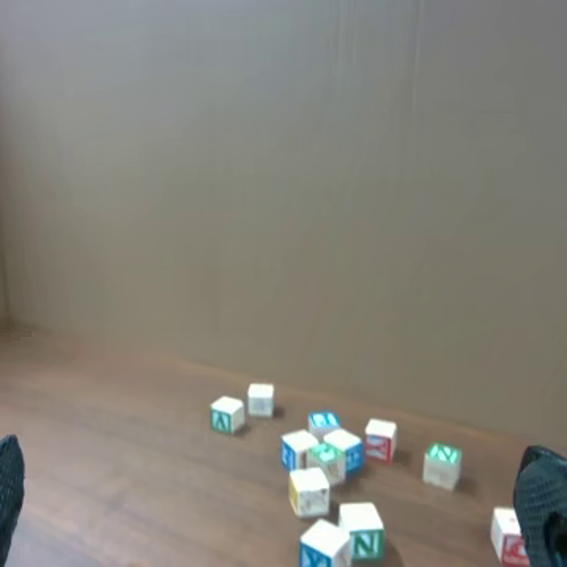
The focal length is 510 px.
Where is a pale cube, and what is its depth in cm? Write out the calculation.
Position in the image: (309, 482)
Edge pixels: (310, 468), (310, 515)
Span in pixels = 515 - 468 = 47 px
Physical span ≈ 4.1 cm
Distance from the camera = focal length × physical span / span in pixels = 510 × 4.1 / 47 = 44.5 cm
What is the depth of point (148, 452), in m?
0.570
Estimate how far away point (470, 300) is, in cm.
59.9
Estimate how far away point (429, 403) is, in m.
0.650
